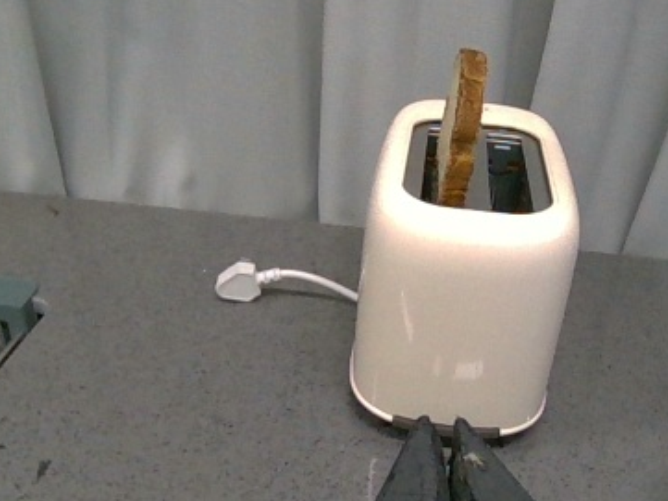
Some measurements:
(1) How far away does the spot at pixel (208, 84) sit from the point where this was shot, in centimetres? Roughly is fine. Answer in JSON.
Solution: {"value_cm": 72}
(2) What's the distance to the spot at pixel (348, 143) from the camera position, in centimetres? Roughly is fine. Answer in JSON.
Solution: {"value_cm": 72}
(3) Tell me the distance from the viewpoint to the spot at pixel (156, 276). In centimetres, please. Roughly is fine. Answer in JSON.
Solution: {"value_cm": 67}
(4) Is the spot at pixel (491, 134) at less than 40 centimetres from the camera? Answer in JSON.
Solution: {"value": false}
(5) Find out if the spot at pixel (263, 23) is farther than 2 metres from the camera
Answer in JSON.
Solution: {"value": false}
